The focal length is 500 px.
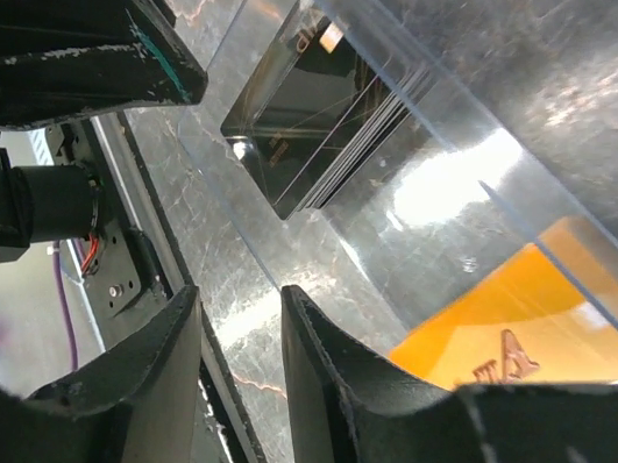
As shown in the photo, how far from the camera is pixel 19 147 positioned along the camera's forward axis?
1.663 ft

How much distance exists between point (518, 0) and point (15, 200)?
0.33m

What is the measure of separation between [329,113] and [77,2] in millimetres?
111

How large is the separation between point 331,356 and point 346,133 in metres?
0.14

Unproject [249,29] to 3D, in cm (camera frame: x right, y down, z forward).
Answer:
(-3.4, -11.6, 28.7)

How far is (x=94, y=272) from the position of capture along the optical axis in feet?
1.38

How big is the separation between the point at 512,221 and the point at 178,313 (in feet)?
0.48

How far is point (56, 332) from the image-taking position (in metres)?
0.50

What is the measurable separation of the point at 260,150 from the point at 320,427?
18.0 centimetres

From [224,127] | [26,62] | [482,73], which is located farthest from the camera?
[224,127]

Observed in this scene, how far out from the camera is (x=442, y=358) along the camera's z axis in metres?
0.20

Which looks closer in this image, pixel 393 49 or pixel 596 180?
pixel 596 180

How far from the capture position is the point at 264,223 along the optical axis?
0.970 ft

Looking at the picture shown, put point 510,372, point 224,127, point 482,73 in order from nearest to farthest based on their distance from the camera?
1. point 510,372
2. point 482,73
3. point 224,127

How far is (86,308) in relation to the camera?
1.474 feet

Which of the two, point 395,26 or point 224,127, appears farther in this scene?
point 224,127

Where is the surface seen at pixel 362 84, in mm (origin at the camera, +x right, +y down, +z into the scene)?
(21, -60, 209)

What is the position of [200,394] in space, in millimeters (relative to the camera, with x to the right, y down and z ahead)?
(-78, 118, 353)

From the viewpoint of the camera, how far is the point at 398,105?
216mm

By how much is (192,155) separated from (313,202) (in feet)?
0.40

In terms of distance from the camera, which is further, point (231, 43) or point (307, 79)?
point (231, 43)

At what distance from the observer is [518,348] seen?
18.2cm

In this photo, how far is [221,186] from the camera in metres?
0.32
